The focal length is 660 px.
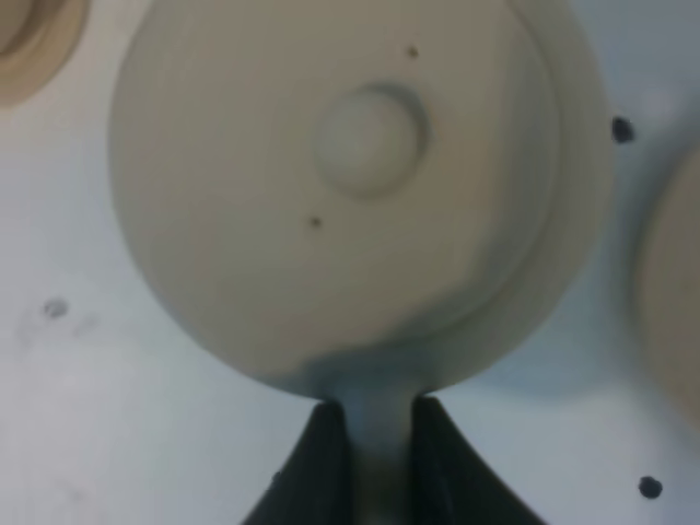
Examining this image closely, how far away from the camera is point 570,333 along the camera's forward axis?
199mm

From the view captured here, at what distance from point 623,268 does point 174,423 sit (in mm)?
141

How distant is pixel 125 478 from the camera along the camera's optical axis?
195 mm

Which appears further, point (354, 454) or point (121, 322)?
point (121, 322)

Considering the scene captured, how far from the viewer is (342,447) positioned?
0.321 ft

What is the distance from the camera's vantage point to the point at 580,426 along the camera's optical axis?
0.20 m

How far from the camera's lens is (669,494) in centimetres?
20.4

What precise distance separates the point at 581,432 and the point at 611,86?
0.338 feet

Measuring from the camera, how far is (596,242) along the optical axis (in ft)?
0.64

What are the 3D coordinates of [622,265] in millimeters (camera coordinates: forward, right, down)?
(198, 82, 0)

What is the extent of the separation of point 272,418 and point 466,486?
0.12 m

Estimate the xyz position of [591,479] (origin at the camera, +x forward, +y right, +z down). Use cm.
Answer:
(20.3, 7.4, 6.5)

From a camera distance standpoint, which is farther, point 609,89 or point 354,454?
point 609,89

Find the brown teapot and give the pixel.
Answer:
(350,185)

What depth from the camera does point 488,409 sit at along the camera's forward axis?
19.9cm

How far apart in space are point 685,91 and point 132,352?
0.18 metres

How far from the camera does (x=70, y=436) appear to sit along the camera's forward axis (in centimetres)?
19.4
